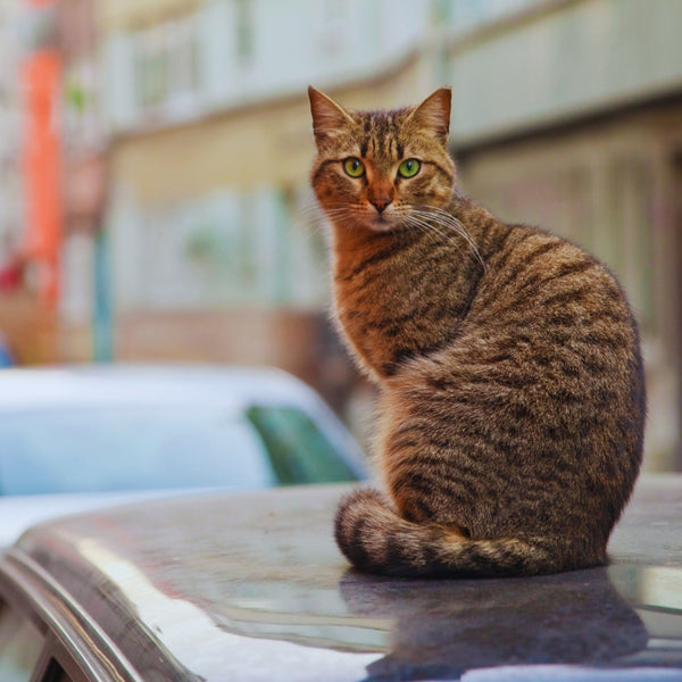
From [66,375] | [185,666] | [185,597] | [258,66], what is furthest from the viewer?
[258,66]

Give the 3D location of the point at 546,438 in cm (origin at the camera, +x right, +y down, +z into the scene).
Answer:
(36, 17, 224)

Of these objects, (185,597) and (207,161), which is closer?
(185,597)

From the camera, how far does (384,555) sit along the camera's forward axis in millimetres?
2012

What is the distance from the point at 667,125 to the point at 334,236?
8841 mm

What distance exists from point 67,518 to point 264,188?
637 inches

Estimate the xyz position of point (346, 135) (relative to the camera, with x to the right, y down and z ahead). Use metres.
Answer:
(0.01, -0.51, 3.21)

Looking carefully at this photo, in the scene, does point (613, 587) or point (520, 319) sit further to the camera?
point (520, 319)

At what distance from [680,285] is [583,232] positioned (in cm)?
117

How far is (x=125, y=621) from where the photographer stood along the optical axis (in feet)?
6.21

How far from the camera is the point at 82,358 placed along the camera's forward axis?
2267 centimetres

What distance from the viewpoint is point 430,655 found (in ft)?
4.67

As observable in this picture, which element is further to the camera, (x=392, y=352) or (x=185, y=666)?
(x=392, y=352)

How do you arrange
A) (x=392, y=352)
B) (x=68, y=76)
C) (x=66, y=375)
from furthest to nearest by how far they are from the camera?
1. (x=68, y=76)
2. (x=66, y=375)
3. (x=392, y=352)

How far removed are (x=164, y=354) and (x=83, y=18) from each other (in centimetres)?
693

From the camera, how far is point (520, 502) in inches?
86.9

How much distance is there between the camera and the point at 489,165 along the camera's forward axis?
13844 millimetres

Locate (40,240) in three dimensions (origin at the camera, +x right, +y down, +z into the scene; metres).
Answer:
(-6.04, -2.02, 26.00)

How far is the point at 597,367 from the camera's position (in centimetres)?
232

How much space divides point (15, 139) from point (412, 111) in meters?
25.6

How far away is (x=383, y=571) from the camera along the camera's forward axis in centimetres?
200

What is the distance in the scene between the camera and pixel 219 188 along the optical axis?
19875 millimetres

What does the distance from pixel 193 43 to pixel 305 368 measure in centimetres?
574
